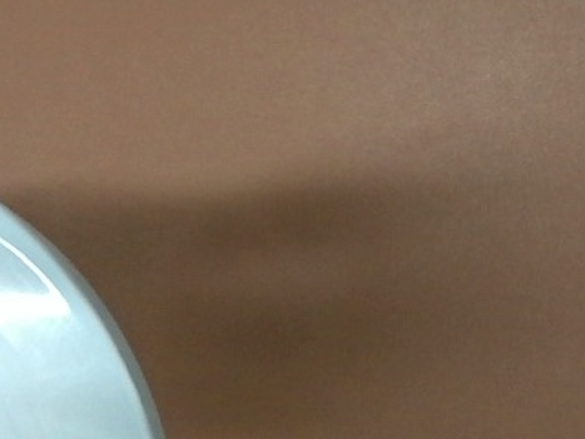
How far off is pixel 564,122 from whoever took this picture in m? 0.320 m
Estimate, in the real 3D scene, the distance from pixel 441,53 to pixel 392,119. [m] 0.034 m
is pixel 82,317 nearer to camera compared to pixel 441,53 Yes
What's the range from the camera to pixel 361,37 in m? 0.325 m
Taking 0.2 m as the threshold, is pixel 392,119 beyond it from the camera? Yes
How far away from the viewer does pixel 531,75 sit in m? 0.319 m
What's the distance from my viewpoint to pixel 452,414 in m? 0.336 m
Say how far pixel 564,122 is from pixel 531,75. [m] 0.025 m
